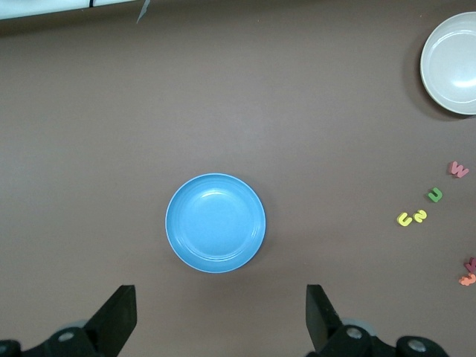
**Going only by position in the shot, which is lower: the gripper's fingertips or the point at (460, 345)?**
The point at (460, 345).

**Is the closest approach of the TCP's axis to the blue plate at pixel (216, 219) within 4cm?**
Nope.

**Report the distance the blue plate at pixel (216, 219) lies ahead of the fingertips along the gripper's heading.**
41.7cm.

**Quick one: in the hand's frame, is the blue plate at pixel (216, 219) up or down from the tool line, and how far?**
Down: 5.1cm.

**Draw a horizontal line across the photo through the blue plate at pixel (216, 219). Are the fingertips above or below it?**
Below.

